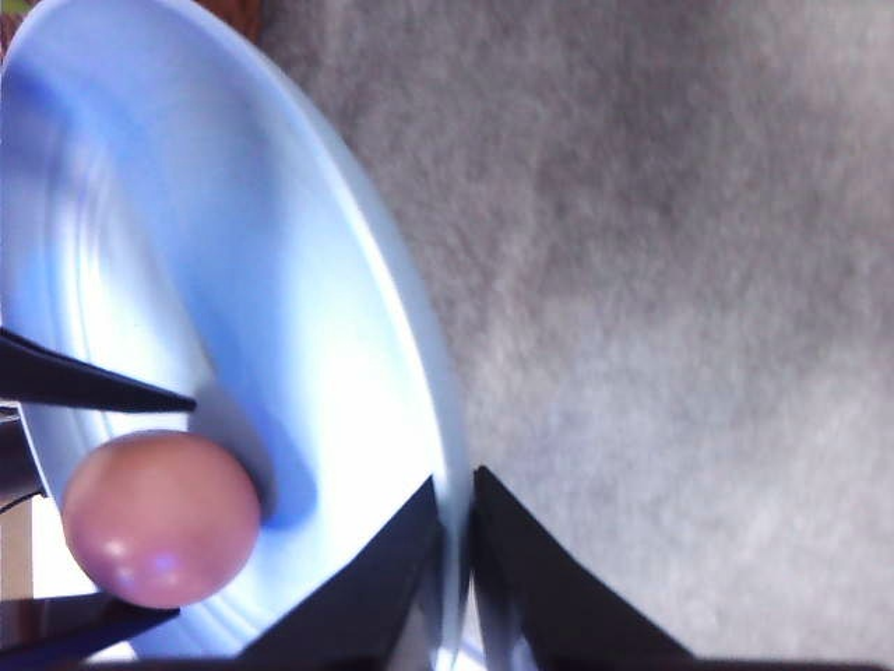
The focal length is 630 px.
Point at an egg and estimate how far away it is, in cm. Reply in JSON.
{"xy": [159, 503], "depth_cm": 16.2}
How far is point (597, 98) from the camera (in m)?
0.182
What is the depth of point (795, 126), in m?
0.151
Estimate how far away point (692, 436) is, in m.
0.174
